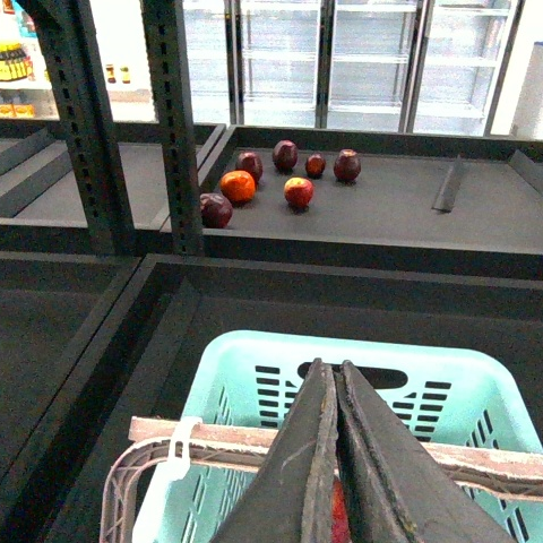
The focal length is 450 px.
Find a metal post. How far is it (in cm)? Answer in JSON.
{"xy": [163, 22], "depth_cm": 60.5}
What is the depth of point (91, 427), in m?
0.57
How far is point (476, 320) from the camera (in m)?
0.77
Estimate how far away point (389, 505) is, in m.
0.06
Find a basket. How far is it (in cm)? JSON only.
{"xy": [455, 396], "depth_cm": 44.8}
